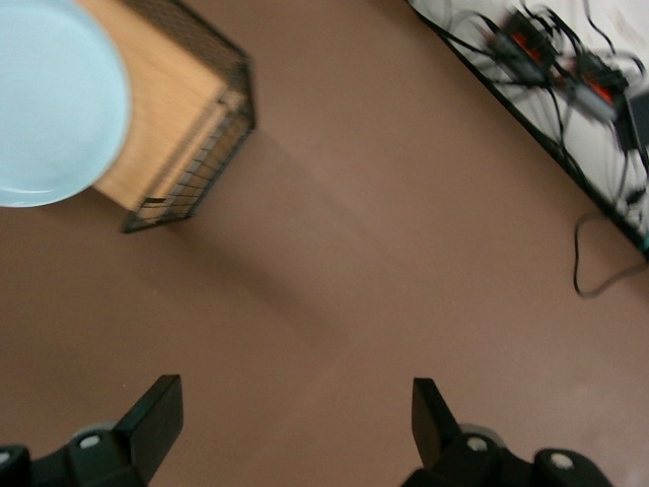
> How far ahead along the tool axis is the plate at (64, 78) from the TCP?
About 19.5 cm
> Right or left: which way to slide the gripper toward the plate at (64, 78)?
Left
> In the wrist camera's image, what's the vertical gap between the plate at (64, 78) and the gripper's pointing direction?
Up 18.2 cm
